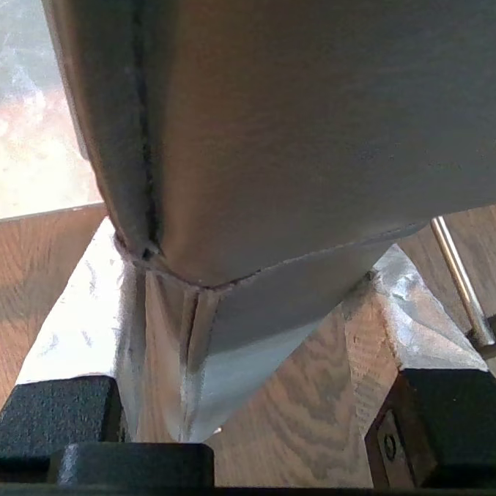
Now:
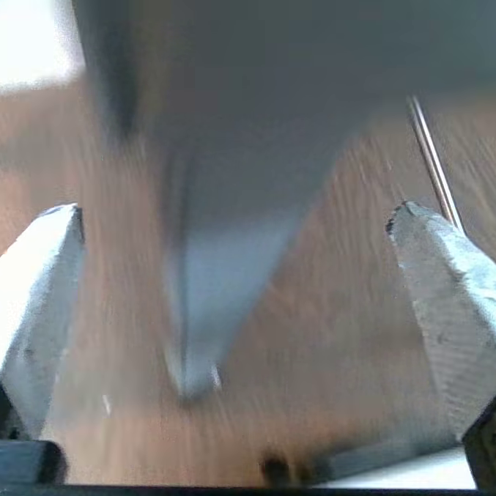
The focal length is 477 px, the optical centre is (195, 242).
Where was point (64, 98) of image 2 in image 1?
[81, 220]
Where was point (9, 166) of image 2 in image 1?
[15, 305]
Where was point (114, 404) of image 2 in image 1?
out of view
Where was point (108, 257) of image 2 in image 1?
hidden
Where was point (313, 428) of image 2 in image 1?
out of view
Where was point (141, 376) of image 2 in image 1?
out of view
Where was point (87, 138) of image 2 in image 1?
hidden
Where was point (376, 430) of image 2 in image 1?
out of view
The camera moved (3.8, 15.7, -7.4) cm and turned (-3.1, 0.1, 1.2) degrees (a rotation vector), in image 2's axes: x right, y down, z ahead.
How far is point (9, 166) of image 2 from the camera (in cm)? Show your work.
Match in image 1: (15, 305)
Lens distortion: small
Without the rotation = (15, 305) rotated by (3.1, -0.1, -1.2) degrees = (16, 283)
Parallax in y = 283 − 166 = 117 px
Pixels from centre = 283 − 242 = 41 px
Depth = (focal length × move down − pixels from centre × move ahead) / parallax = (477 × 15.7 − 41 × (-7.4)) / 117 = (7488.9 − (-303.4)) / 117 = 7792.3 / 117 = 66.6 cm
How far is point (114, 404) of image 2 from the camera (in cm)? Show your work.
Match in image 1: out of view, so can't triangulate
Depth ≈ 57.0 cm
